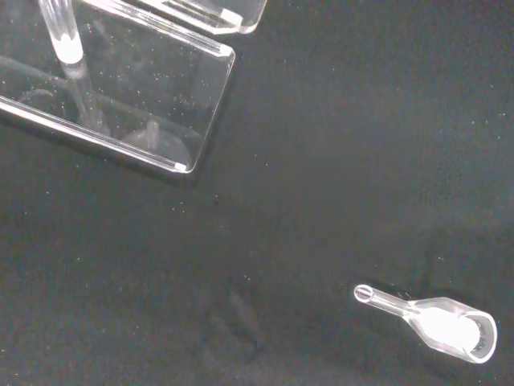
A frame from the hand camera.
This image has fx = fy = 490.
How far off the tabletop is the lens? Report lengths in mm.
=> around 321 mm
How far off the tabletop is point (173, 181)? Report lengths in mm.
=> around 0 mm
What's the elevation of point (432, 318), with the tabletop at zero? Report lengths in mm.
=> around 16 mm
